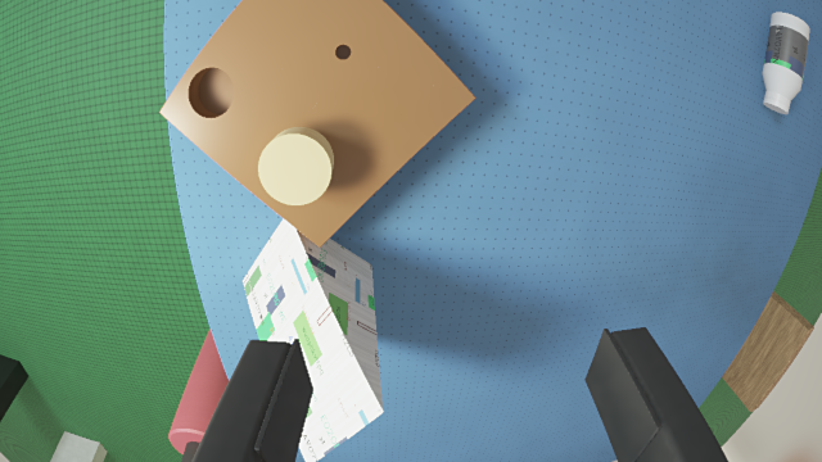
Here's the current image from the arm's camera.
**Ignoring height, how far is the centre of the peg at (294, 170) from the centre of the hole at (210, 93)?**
~2.6 inches.

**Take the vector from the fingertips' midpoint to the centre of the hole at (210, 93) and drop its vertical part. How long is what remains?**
~4.8 inches.

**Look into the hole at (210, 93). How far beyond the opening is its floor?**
~0.6 inches.

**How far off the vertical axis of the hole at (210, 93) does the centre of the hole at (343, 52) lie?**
~3.0 inches.

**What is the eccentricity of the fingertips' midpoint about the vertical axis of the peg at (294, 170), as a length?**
~2.4 inches.

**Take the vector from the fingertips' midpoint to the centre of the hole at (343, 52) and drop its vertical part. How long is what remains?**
~3.3 inches.

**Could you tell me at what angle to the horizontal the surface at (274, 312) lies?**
~61 degrees.

